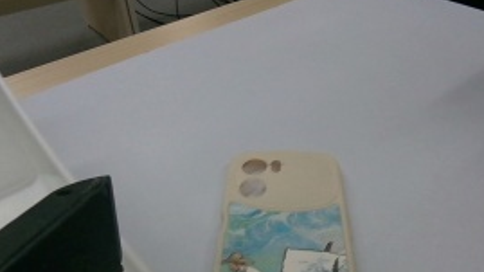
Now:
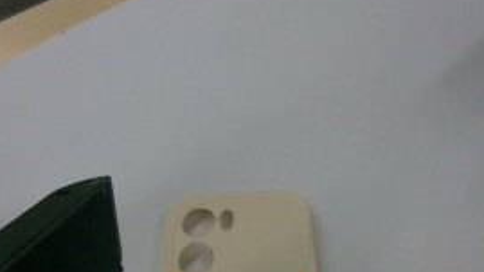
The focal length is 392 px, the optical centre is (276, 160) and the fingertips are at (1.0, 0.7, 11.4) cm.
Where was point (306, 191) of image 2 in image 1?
[335, 155]
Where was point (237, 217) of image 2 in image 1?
[284, 165]
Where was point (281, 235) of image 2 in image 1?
[317, 178]
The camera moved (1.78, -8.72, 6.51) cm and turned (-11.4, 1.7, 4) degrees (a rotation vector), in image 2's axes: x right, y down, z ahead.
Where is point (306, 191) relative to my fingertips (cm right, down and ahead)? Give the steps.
Match in image 1: (335, 155)
Lens distortion: small
Corrected for the turn = (335, 155) rotated by (11.4, -1.7, -4) degrees = (321, 72)
Disparity in y = 72 - 191 = -119 px
Pixels from centre = 72 - 160 = -88 px
Depth = (focal length · move down - pixels from centre · move ahead) / disparity = (392 · (-8.72) - (-88) · 6.51) / (-119) = (-3418.24 - (-572.88)) / (-119) = -2845.36 / (-119) = 23.9 cm
Right of the camera = (x - centre x) · depth / focal length = (306 - 276) · 23.9 / 392 = 1.8 cm
Down from the camera = (y - centre y) · depth / focal length = (191 - 160) · 23.9 / 392 = 1.9 cm
Offset = (right, down, depth) - fingertips = (1.8, 1.9, 23.9) - (1.0, 0.7, 11.4) = (0.8, 1.2, 12.5) cm
Between the fingers? no
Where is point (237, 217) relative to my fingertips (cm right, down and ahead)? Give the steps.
Match in image 1: (284, 165)
Lens distortion: small
Corrected for the turn = (284, 165) rotated by (11.4, -1.7, -4) degrees = (270, 86)
Disparity in y = 86 - 217 = -131 px
Pixels from centre = 86 - 160 = -74 px
Depth = (focal length · move down - pixels from centre · move ahead) / disparity = (392 · (-8.72) - (-74) · 6.51) / (-131) = (-3418.24 - (-481.74)) / (-131) = -2936.5 / (-131) = 22.4 cm
Right of the camera = (x - centre x) · depth / focal length = (237 - 276) · 22.4 / 392 = -2.2 cm
Down from the camera = (y - centre y) · depth / focal length = (217 - 160) · 22.4 / 392 = 3.3 cm
Offset = (right, down, depth) - fingertips = (-2.2, 3.3, 22.4) - (1.0, 0.7, 11.4) = (-3.2, 2.6, 11.0) cm
Between the fingers? no
